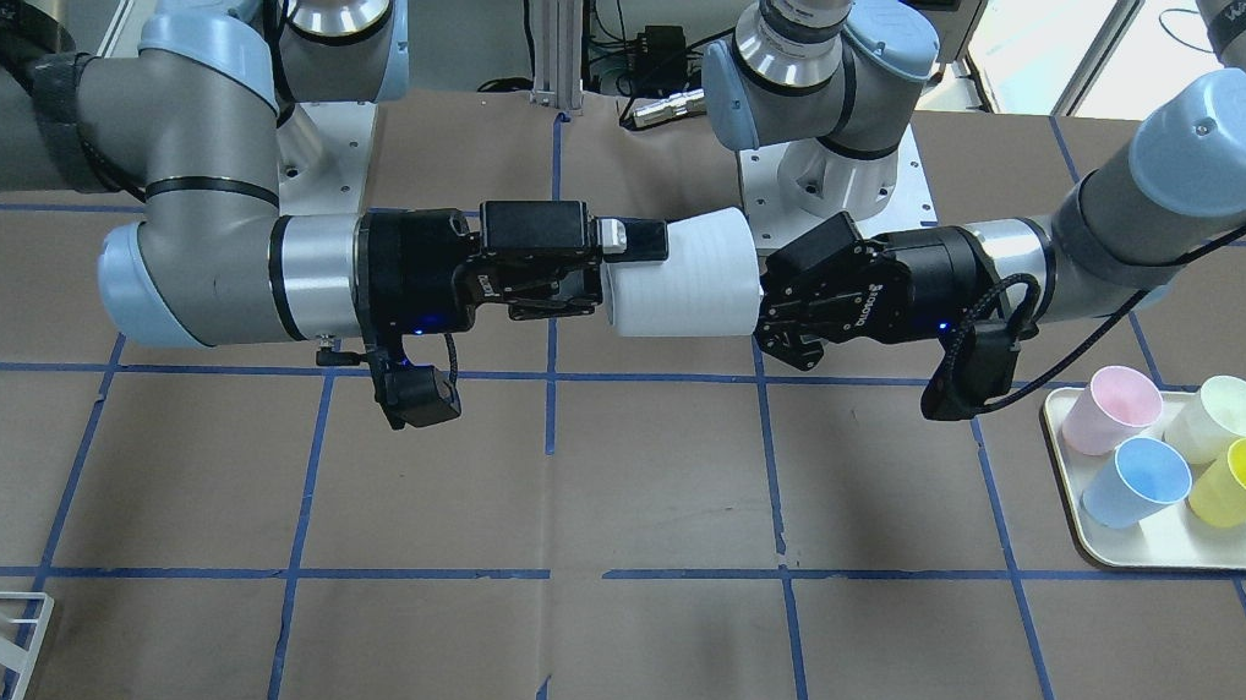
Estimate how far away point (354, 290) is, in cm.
50.1
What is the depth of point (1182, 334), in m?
1.044
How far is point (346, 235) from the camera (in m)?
0.498
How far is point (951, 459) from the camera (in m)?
0.942
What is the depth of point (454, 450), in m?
0.918
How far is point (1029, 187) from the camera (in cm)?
115.5
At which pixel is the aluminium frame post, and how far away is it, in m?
(556, 25), 1.090 m
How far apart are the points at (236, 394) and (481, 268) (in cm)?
56.1
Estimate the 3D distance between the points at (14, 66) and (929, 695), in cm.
85.1
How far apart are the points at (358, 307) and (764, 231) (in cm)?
69.5
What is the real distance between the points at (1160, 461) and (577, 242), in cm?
71.9
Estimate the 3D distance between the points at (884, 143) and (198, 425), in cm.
84.3
